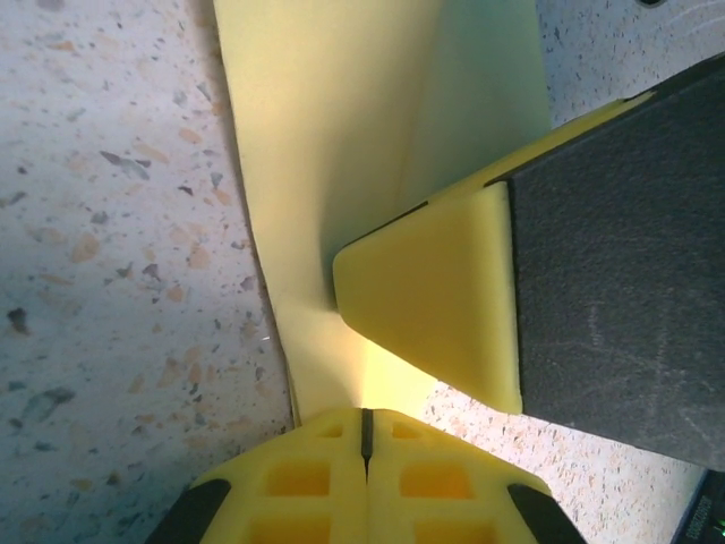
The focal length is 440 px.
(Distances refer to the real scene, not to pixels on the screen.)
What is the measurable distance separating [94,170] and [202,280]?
2.3 centimetres

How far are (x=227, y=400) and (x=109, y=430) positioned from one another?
1.9cm

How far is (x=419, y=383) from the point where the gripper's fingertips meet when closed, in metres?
0.02

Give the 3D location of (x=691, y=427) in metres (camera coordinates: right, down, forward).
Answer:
(0.046, 0.022, 0.061)

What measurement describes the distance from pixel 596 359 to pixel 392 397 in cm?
5.3

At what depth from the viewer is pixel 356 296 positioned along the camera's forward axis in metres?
0.08

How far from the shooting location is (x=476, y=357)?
6.7 centimetres

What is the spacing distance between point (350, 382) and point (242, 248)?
3.8 cm

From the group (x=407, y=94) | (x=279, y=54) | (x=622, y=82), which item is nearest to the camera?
(x=279, y=54)

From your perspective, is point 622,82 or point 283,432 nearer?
point 283,432

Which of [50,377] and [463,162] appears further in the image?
[463,162]

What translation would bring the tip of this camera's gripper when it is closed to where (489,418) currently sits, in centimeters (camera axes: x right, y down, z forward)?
(3.7, 1.1, 4.0)

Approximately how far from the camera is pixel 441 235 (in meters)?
0.07

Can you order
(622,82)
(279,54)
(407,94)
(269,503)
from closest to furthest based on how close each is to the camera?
(269,503) < (279,54) < (407,94) < (622,82)

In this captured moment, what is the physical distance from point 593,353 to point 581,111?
0.453 ft

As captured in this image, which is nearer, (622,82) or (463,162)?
(463,162)

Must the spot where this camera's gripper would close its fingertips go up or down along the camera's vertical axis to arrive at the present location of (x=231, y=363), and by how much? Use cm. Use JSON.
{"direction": "up", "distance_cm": 1.8}

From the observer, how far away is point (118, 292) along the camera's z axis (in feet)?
0.21

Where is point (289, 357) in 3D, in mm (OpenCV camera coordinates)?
(-14, 17, 86)

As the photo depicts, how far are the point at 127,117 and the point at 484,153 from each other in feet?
0.30

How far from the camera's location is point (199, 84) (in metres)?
0.07

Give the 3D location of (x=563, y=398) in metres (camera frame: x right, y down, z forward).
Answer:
(0.030, 0.019, 0.065)

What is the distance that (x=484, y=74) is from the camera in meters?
0.12

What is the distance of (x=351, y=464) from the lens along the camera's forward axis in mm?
68

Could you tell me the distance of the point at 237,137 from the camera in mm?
77

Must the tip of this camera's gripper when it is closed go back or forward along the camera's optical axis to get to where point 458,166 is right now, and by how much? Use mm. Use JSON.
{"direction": "forward", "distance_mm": 25}

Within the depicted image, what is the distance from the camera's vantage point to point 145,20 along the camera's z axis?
0.07m
